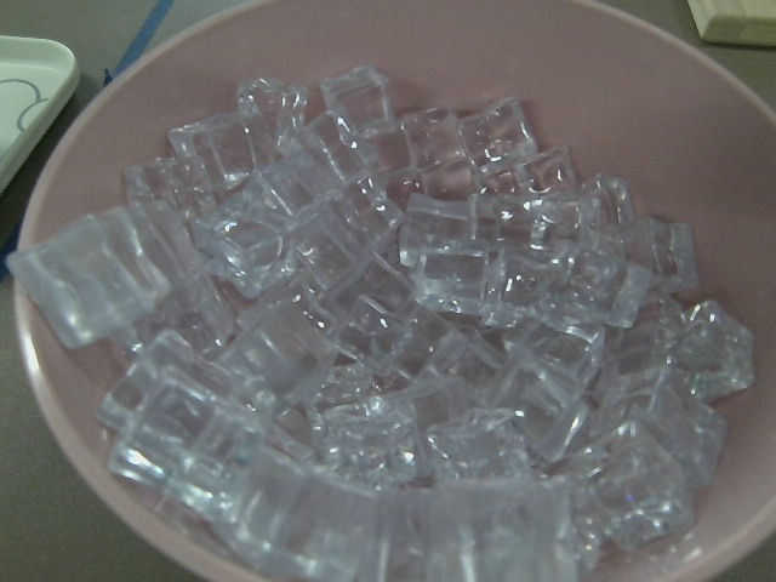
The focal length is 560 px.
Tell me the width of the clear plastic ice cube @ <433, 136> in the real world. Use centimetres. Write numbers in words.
Two centimetres.
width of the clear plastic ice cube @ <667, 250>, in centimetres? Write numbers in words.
Three centimetres.
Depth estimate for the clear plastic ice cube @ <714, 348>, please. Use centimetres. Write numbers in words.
Seventeen centimetres.
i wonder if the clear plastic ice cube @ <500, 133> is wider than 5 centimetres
No.
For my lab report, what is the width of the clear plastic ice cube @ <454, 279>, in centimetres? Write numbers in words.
Three centimetres.
